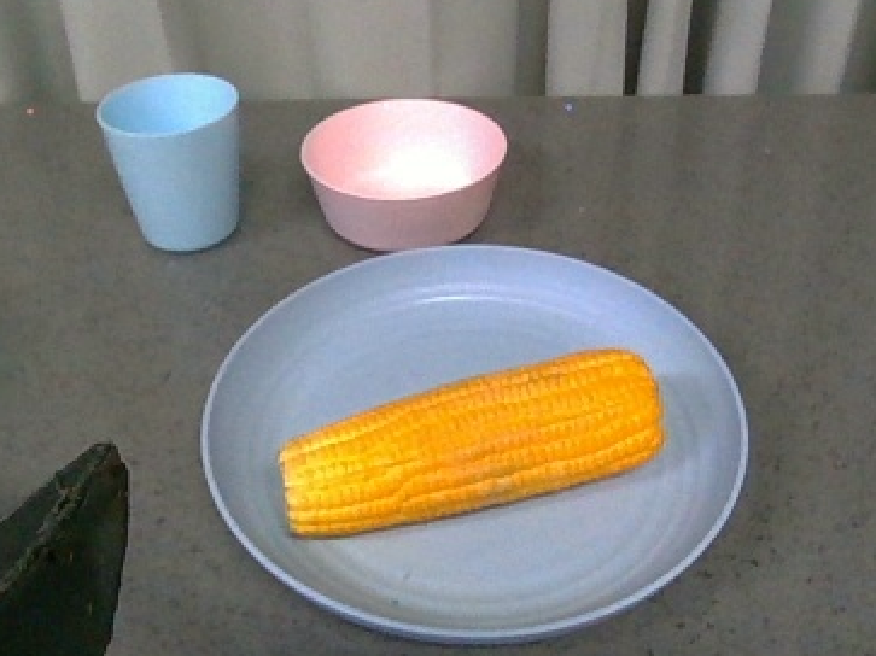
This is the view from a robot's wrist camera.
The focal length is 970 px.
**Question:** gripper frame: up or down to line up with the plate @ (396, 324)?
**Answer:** Down

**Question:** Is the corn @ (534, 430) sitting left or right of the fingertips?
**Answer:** Right

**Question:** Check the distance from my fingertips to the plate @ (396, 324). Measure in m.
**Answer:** About 0.380 metres

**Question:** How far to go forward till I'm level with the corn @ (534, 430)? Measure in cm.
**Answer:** About 20.9 centimetres

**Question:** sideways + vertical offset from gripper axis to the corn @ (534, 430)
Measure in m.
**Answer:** 0.027 metres to the right / 0.175 metres down

